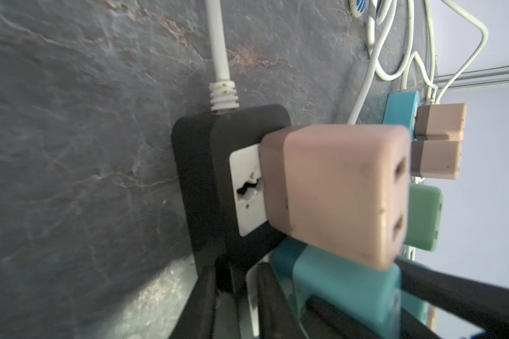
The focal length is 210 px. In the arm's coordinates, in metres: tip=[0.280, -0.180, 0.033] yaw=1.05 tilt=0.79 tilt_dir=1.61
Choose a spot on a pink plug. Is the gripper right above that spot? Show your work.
Pink plug: at (333, 193)
Spot straight below the gripper: (230, 278)
Gap right in the picture ≈ 0.009 m
Gap up in the picture ≈ 0.042 m
Picture right, in the arm's axes = (cos(yaw), sin(yaw)) = (cos(1.05), sin(1.05)) = (0.498, 0.867)
Picture up, in the arm's axes = (-sin(yaw), cos(yaw)) = (-0.867, 0.498)
Move = gap right × picture right + gap up × picture up = 0.009 × (0.498, 0.867) + 0.042 × (-0.867, 0.498) = (-0.032, 0.029) m
Target = tip + move = (0.280, -0.180) + (-0.032, 0.029) = (0.248, -0.151) m
Distance to move = √((-0.032)² + 0.029²) = 0.043 m
Lined up (within 0.02 m)? 0.043 ≥ 0.02, so no
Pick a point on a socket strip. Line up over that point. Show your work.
Socket strip: at (203, 173)
Spot straight below the gripper: (230, 278)
Gap right in the picture ≈ -0.013 m
Gap up in the picture ≈ 0.045 m
Picture right, in the arm's axes = (cos(yaw), sin(yaw)) = (cos(1.05), sin(1.05)) = (0.498, 0.867)
Picture up, in the arm's axes = (-sin(yaw), cos(yaw)) = (-0.867, 0.498)
Move = gap right × picture right + gap up × picture up = -0.013 × (0.498, 0.867) + 0.045 × (-0.867, 0.498) = (-0.045, 0.011) m
Target = tip + move = (0.280, -0.180) + (-0.045, 0.011) = (0.235, -0.169) m
Distance to move = √((-0.045)² + 0.011²) = 0.046 m
Lined up before moving (within 0.02 m)? 0.046 ≥ 0.02, so no
